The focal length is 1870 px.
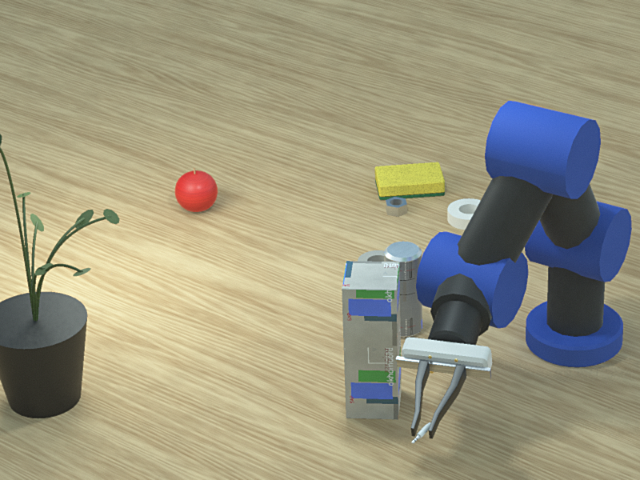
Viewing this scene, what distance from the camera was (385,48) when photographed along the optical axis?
3530mm

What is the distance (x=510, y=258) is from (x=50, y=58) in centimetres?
140.5

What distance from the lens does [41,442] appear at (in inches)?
98.11

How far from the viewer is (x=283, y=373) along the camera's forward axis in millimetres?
2611

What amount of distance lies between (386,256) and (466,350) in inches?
12.05

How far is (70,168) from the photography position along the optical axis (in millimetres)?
3158

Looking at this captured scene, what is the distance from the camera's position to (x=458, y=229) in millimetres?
2938

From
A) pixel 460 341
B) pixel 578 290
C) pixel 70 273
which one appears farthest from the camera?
pixel 70 273

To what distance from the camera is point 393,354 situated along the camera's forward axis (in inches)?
96.62

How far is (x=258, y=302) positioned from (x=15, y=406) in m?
0.418

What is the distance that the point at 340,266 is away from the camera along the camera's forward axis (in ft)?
9.365

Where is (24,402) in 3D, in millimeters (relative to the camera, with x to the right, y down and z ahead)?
(-399, 220, 2523)

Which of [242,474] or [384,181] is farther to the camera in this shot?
[384,181]

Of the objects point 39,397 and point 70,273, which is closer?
point 39,397

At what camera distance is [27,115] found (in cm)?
333.6

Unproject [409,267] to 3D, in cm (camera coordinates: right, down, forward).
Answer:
(12.5, 3.9, 261.4)

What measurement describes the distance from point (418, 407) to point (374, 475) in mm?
149
